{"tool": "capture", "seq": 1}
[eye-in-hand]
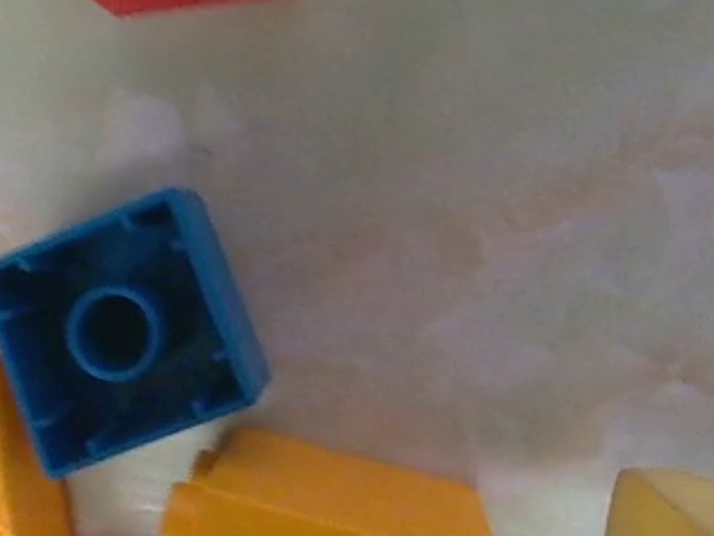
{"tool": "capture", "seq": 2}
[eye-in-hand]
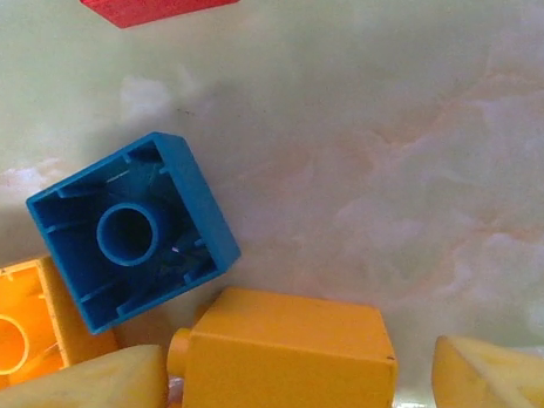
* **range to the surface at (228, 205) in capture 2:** 11.5 cm
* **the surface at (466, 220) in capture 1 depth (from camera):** 14.2 cm
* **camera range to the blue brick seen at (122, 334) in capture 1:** 13.0 cm
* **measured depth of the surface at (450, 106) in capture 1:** 14.0 cm
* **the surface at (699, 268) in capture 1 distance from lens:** 14.1 cm
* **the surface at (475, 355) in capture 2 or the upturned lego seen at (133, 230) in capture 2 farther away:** the upturned lego seen at (133, 230) in capture 2
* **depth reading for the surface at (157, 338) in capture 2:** 12.0 cm
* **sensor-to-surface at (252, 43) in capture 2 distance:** 11.0 cm
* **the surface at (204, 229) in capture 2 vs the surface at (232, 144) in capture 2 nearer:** the surface at (204, 229) in capture 2
